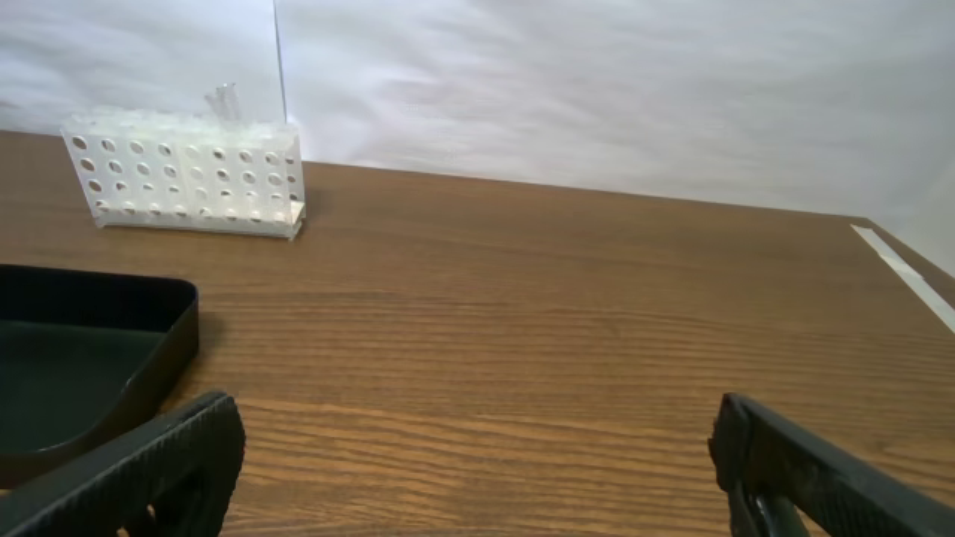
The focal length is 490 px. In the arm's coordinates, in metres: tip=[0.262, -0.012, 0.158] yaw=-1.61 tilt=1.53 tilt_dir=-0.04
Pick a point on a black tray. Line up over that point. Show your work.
Black tray: pixel (97, 328)
Spot straight below the gripper: below the image
Offset right in the image ≈ -0.252 m
Offset up in the image ≈ 0.193 m
Image right, in the arm's axes = (cos(yaw), sin(yaw)) = (cos(-1.61), sin(-1.61)) = (-0.039, -0.999)
Image up, in the arm's axes = (-sin(yaw), cos(yaw)) = (0.999, -0.039)
Move = offset right × image right + offset up × image up = -0.252 × (-0.039, -0.999) + 0.193 × (0.999, -0.039) = (0.203, 0.244) m
Target = tip + move = (0.262, -0.012) + (0.203, 0.244) = (0.465, 0.232) m
Distance to move = √(0.203² + 0.244²) = 0.317 m
Lined up to begin with (within 0.02 m)? 0.317 ≥ 0.02, so no
